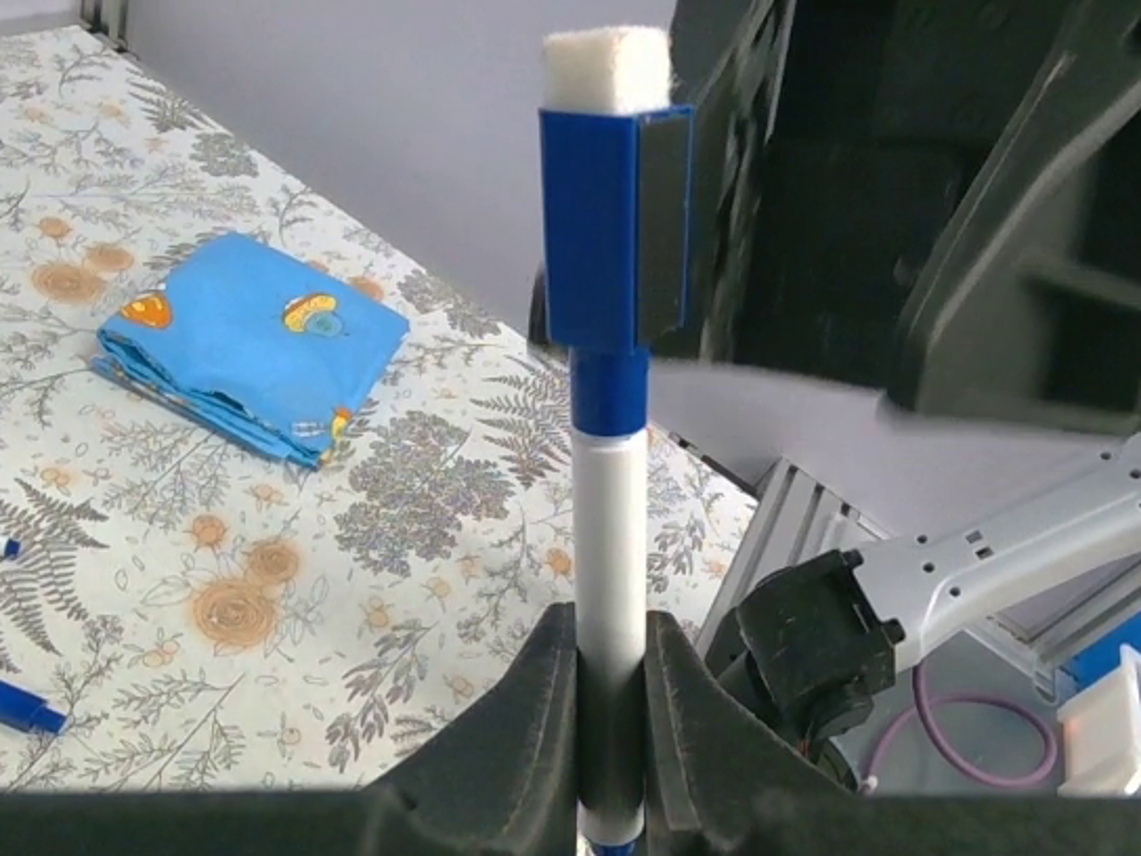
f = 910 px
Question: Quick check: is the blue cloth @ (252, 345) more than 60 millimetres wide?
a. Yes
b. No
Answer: a

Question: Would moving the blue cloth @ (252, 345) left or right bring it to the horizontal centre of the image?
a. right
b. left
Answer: a

